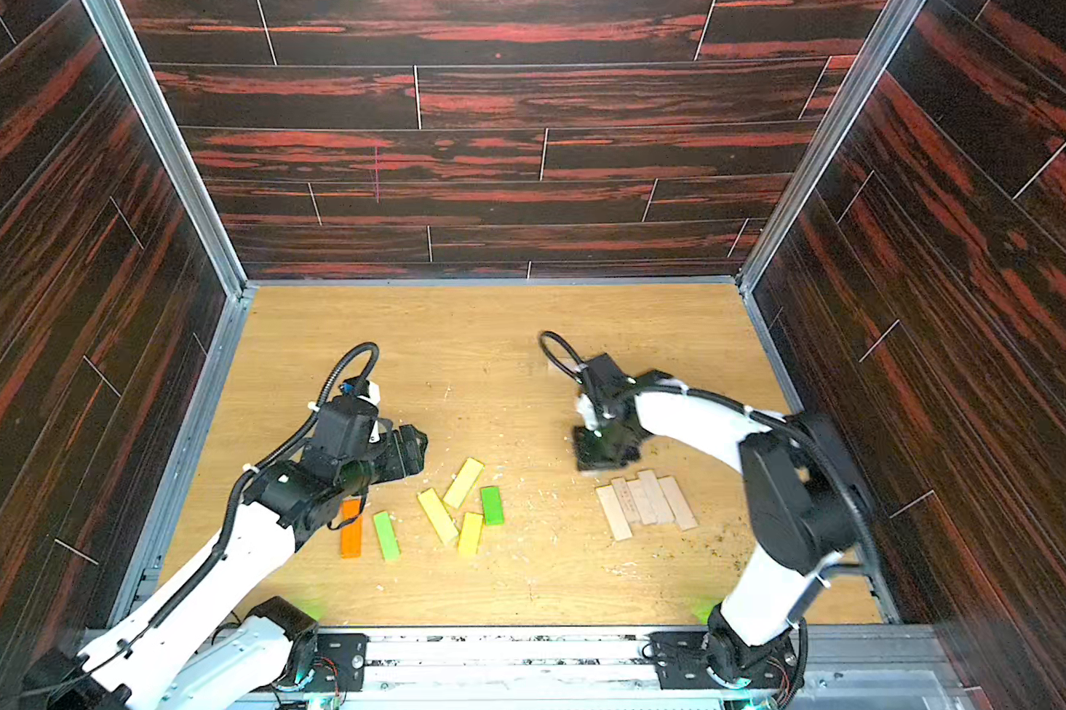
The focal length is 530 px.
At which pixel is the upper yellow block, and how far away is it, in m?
(460, 487), 0.908 m
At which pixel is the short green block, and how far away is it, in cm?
(493, 512), 88.4 cm
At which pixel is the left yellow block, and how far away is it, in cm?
(448, 532), 85.9 cm
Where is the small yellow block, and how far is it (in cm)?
(472, 521), 86.5 cm
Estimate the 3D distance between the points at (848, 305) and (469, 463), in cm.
71.1
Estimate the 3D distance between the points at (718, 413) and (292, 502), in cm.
45.9
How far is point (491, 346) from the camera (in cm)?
110.6
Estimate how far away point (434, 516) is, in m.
0.874
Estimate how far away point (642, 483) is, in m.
0.903
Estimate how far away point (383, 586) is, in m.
0.819
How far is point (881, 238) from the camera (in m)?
0.845
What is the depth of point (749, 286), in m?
1.241
